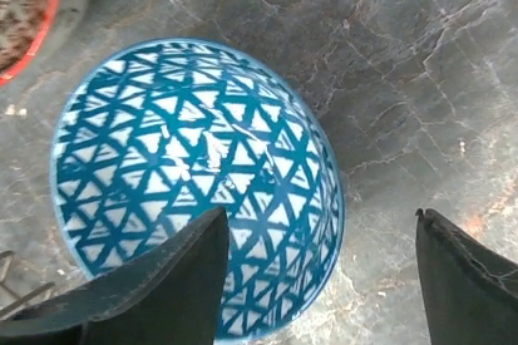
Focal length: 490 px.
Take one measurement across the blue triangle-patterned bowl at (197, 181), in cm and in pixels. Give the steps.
Actual span: about 11.5 cm
Edge pixels: (61, 115), (340, 249)
Apparent span = sqrt((340 - 61)^2 + (249 - 115)^2) = 310 px
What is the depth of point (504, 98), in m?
0.20
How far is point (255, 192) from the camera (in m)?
0.21
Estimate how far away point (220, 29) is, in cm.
21.9
